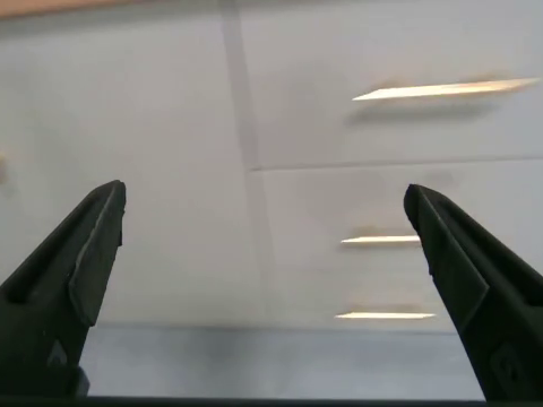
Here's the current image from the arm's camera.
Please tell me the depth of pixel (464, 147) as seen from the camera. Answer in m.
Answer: About 0.481 meters
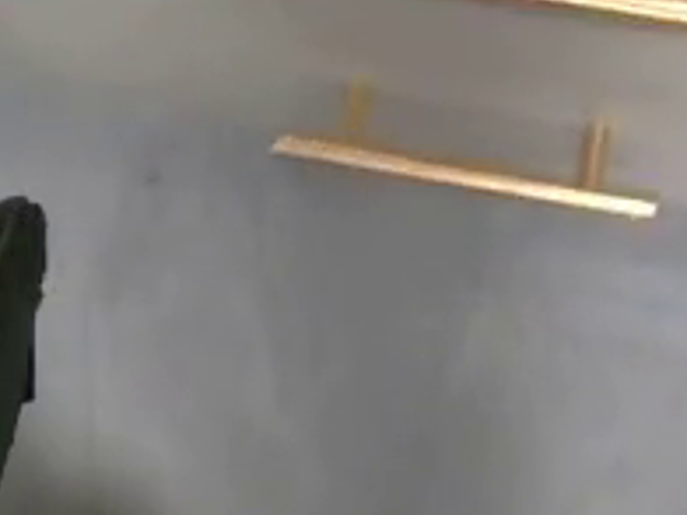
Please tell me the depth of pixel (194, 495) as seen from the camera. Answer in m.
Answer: About 0.646 meters
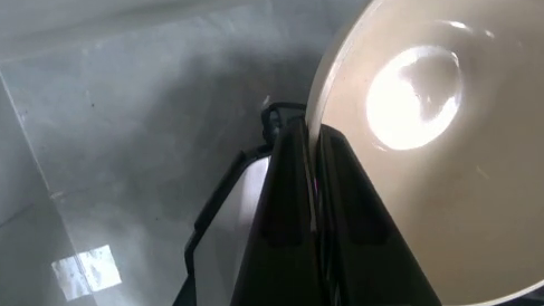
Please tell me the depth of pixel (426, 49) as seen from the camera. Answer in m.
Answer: About 0.169 meters
